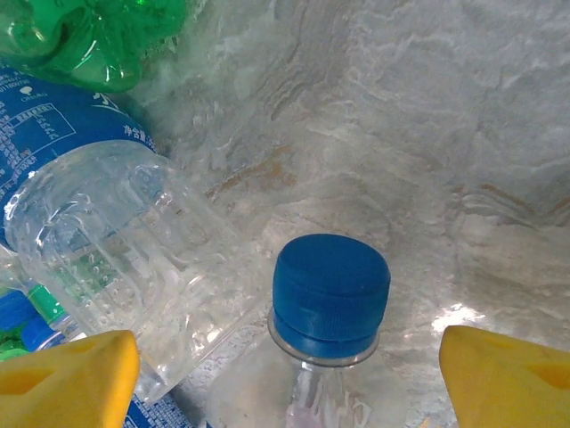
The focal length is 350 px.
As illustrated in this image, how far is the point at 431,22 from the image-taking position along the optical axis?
0.283 ft

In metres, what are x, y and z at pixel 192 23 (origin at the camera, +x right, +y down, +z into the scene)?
(-0.034, -0.069, 0.125)

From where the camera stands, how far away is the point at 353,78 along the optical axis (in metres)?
0.100

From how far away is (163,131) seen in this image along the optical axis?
0.148 meters

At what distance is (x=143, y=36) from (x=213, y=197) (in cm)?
6.2

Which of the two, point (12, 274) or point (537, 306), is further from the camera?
point (12, 274)

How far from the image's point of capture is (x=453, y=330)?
8.8 centimetres

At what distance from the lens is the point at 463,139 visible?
0.090 m

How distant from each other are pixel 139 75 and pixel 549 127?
0.120 metres

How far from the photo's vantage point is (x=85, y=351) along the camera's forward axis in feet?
0.253

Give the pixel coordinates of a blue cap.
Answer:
(329, 285)

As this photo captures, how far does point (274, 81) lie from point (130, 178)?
5.9cm

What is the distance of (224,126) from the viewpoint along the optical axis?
0.428ft

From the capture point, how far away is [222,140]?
0.133 metres

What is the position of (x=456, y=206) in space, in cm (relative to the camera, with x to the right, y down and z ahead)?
(4.7, -0.2, 9.5)

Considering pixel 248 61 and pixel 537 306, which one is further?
pixel 248 61

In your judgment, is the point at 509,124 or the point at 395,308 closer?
the point at 509,124
